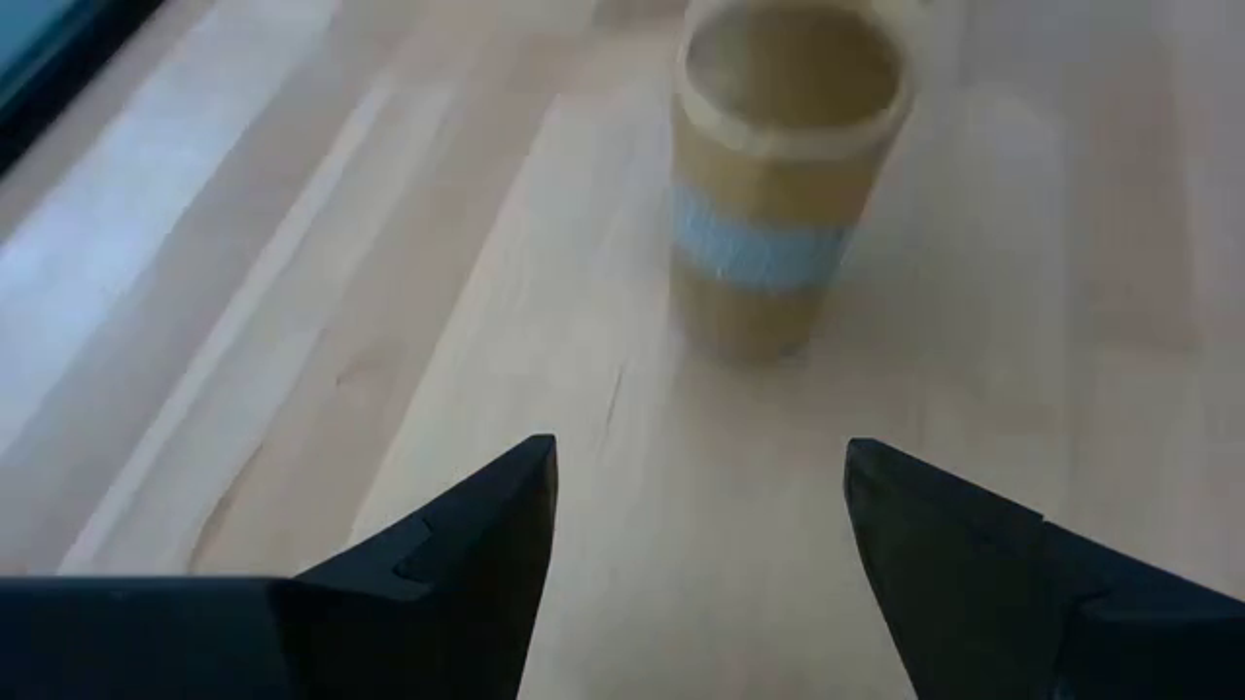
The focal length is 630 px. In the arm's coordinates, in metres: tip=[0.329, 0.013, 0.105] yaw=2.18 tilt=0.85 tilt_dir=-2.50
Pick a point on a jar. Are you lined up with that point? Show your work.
Jar: pixel (786, 175)
Where the gripper would land, going straight down: (673, 579)
Offset right in the picture ~ 0.029 m
Offset up in the picture ~ 0.082 m
Picture right, in the arm's axes = (cos(yaw), sin(yaw)) = (cos(2.18), sin(2.18)) = (-0.572, 0.820)
Picture up, in the arm's axes = (-sin(yaw), cos(yaw)) = (-0.820, -0.572)
Move = offset right * picture right + offset up * picture up = 0.029 * (-0.572, 0.820) + 0.082 * (-0.820, -0.572) = (-0.084, -0.023) m
Target = tip + move = (0.329, 0.013) + (-0.084, -0.023) = (0.245, -0.010) m
Length of the move = sqrt((-0.084)**2 + (-0.023)**2) = 0.087 m
Lined up (within 0.02 m)? 0.087 >= 0.02, so no
